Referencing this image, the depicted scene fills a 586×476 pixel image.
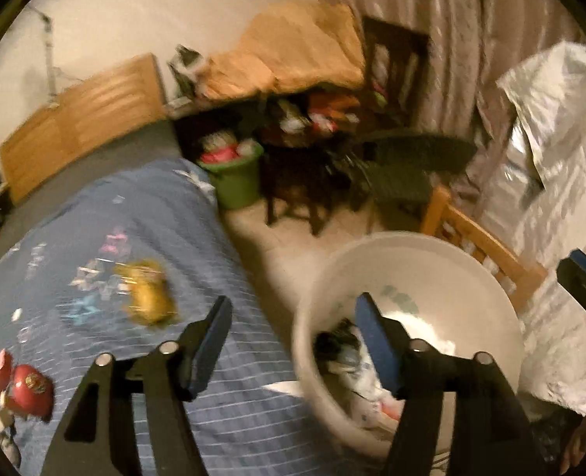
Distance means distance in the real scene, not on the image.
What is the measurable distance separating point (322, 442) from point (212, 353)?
14.2 cm

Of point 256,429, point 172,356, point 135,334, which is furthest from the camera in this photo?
point 135,334

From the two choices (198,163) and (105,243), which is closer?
(105,243)

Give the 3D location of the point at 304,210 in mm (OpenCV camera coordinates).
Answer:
(61, -140, 1233)

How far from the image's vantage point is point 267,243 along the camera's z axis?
1.078 meters

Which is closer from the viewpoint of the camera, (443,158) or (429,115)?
(443,158)

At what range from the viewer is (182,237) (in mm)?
349

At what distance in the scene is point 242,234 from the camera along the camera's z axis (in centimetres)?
113.2

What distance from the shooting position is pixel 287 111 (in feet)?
3.754

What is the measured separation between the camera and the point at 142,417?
136 millimetres

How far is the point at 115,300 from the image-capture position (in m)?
0.247

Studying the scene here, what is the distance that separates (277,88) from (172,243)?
103.9 centimetres

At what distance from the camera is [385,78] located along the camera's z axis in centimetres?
81.7

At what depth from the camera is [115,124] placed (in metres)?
1.144

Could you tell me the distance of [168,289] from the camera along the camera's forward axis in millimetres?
254

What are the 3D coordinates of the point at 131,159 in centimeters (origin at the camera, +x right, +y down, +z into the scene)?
(-67.0, -32.9, 78.8)

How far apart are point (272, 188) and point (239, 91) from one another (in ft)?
1.764

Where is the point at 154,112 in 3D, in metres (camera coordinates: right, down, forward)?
(-0.939, -0.855, 1.263)

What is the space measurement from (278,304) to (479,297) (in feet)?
2.320

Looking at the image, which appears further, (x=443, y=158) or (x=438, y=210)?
(x=443, y=158)

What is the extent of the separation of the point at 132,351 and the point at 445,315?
1.372 ft

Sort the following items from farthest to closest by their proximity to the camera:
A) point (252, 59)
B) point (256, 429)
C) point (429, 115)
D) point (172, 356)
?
point (252, 59)
point (429, 115)
point (256, 429)
point (172, 356)

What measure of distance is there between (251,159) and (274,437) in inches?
43.79
